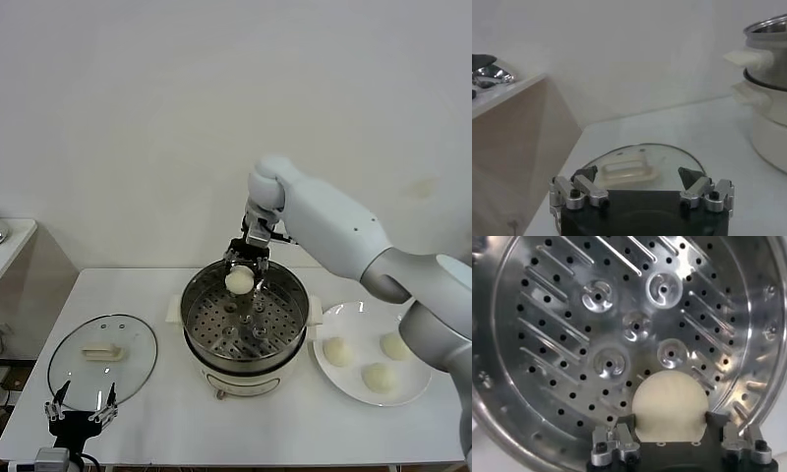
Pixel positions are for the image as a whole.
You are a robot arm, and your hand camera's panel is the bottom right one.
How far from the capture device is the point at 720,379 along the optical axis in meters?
0.28

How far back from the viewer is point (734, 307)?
0.28 meters

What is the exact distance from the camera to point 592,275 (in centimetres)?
26.1

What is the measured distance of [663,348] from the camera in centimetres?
27.5

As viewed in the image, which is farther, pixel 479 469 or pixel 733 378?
pixel 479 469

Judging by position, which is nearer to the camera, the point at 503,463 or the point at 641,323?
the point at 641,323

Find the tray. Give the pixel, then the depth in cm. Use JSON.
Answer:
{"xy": [572, 335], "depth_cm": 26.7}

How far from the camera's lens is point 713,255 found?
0.888 feet

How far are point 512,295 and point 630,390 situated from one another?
154 mm

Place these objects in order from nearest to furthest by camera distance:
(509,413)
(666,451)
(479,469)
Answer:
(666,451), (509,413), (479,469)

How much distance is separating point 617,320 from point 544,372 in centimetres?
9.5

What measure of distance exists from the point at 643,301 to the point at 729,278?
4.20 inches

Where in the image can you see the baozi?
(669, 404)

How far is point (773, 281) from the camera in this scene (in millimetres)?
229

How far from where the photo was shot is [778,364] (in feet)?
0.74

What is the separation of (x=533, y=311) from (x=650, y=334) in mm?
121

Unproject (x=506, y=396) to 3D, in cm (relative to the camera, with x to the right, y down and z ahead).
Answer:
(-11.4, 4.1, 24.3)

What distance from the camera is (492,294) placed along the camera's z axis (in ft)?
0.81

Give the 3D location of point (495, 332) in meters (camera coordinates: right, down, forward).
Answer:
(-0.129, -0.021, 0.254)
